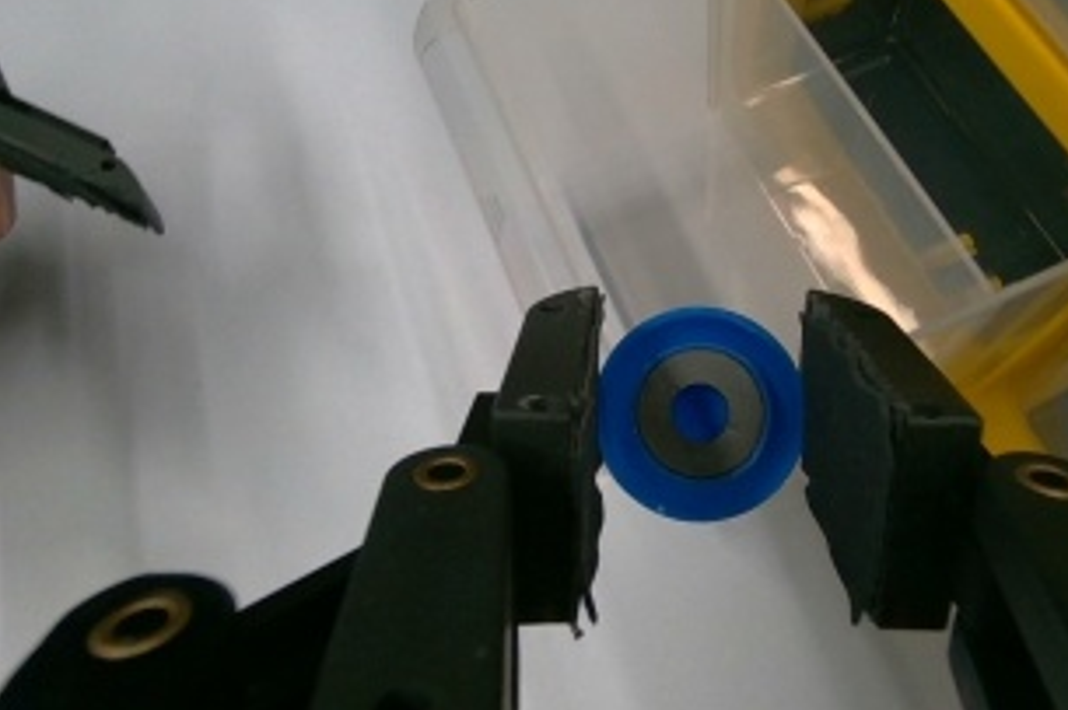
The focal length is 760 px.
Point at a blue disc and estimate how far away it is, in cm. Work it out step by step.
Location: (702, 386)
Opposite edges: (700, 309), (700, 519)
Size in the image = 519 - 309 = 210 px
True size ≈ 2.3 cm
Distance from the camera = focal length · true size / size in the image = 760 · 2.3 / 210 = 8.3 cm
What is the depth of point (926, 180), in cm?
23.3
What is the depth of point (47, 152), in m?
0.175
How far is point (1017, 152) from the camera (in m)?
0.219
